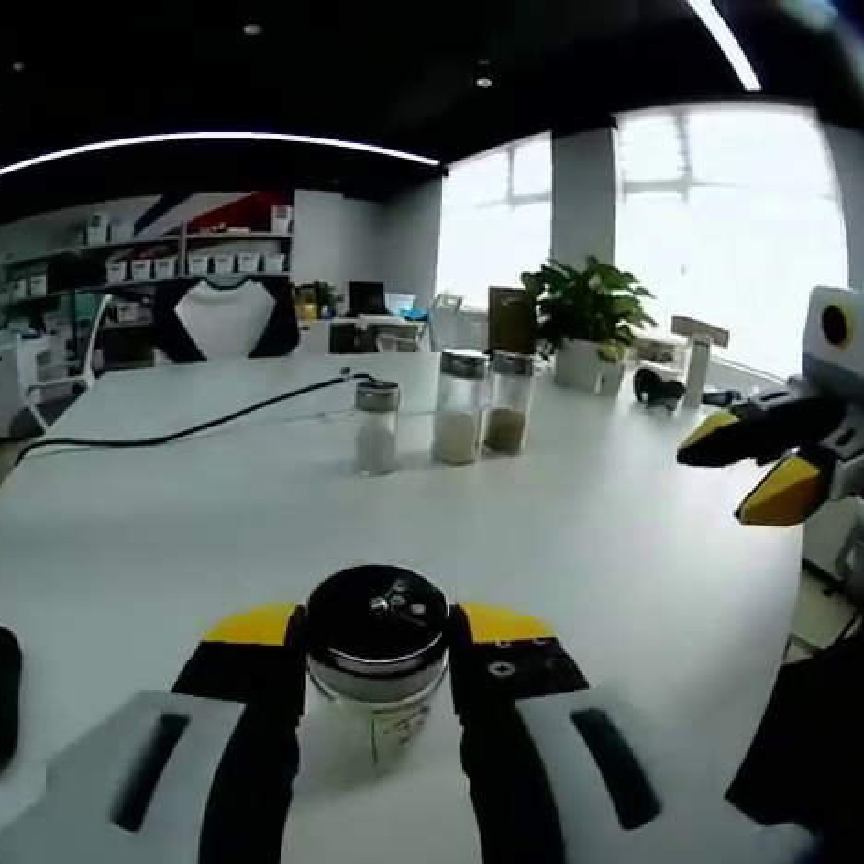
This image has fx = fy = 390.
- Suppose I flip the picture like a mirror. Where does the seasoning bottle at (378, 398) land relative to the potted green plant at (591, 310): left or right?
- Right.
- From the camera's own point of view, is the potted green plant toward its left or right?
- Right.
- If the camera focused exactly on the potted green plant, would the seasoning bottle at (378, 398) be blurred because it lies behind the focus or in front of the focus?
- In front of the focus.
